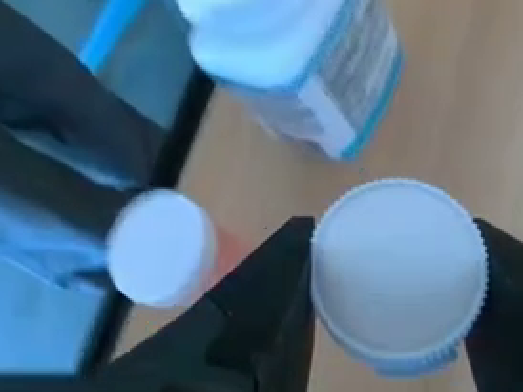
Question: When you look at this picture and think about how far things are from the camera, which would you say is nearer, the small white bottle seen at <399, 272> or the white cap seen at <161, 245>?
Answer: The small white bottle.

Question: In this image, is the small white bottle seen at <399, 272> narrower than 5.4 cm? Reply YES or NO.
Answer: YES.

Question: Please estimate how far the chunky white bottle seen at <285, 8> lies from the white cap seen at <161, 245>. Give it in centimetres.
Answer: 6.1 cm.

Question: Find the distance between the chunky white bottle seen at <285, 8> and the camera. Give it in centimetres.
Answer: 14.5 cm.

